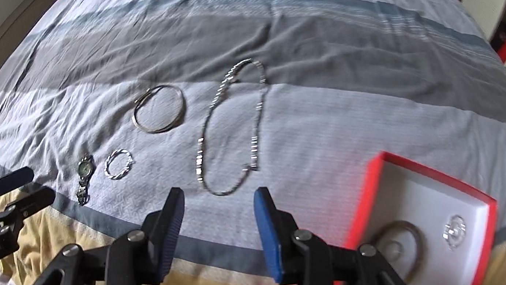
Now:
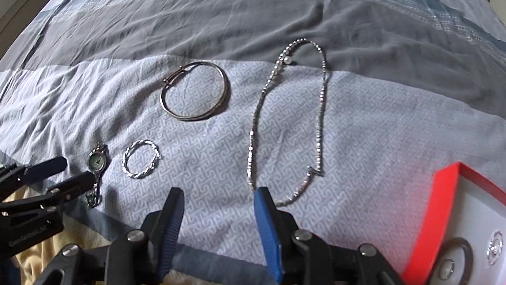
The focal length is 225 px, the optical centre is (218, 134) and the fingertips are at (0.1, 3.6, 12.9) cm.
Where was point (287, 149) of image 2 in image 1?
[229, 151]
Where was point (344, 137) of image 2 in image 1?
[277, 138]
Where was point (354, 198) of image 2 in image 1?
[285, 187]
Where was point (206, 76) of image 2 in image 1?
[168, 97]
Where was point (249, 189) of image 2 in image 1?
[198, 183]
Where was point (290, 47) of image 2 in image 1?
[236, 67]
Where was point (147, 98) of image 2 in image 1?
[123, 116]
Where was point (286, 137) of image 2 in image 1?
[228, 141]
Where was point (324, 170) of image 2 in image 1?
[259, 166]
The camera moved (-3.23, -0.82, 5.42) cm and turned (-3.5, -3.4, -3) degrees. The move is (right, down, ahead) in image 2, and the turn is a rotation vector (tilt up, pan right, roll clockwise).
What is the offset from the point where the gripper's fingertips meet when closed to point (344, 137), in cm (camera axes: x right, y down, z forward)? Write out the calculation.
Match in image 1: (277, 138)
Lens distortion: too large to triangulate
Depth by eye ≈ 16.9 cm
Right of the camera ≈ 10.6 cm
Down from the camera ≈ 0.3 cm
Offset = (right, down, depth) − fingertips = (10.6, 0.3, 16.9) − (0.1, 3.6, 12.9) = (10.5, -3.3, 4.0) cm
If I closed now, would that point be between the fingertips? no
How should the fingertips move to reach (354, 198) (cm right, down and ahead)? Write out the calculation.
Match in image 1: (285, 187)
Lens distortion: too large to triangulate
Depth by eye ≈ 14.6 cm
Right of the camera ≈ 10.5 cm
Down from the camera ≈ 5.0 cm
Offset = (right, down, depth) − fingertips = (10.5, 5.0, 14.6) − (0.1, 3.6, 12.9) = (10.4, 1.4, 1.7) cm
If I closed now, would that point be between the fingertips? no
